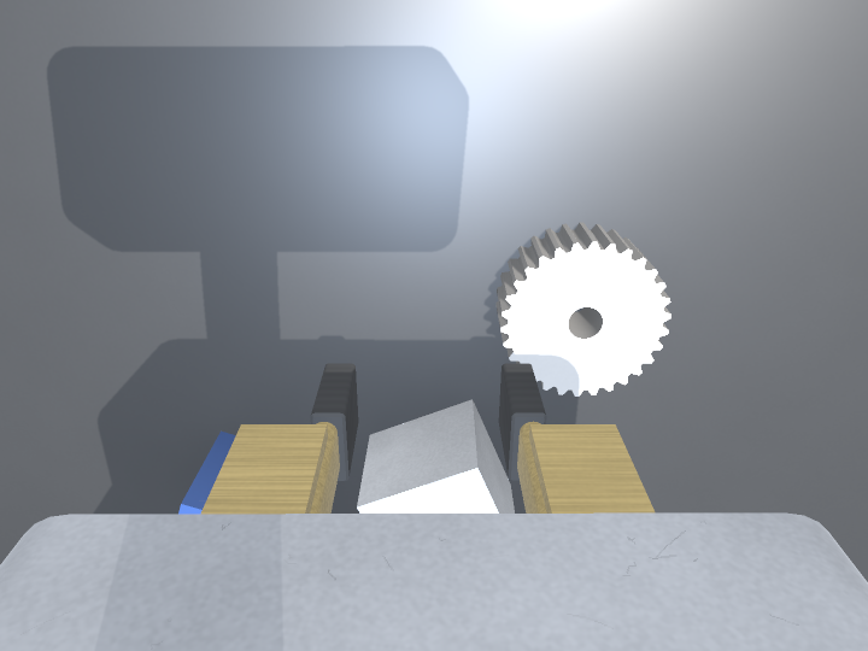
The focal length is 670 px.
To bring the tool in line with the gear, nudge it right.
The arm's lateral step to align the jaws with point column 534, row 361 is 2.4 cm right.
Point column 111, row 329 sits 8.2 cm from the gripper's fingertips.
To face the block near column 435, row 467 head-on, the hand should translate 0.2 cm right and 2.0 cm down.
Projected onto the approach axis, the distance from the fingertips to the gear comes to 1.1 cm.
The distance from the fingertips to point column 819, row 63 is 10.5 cm.
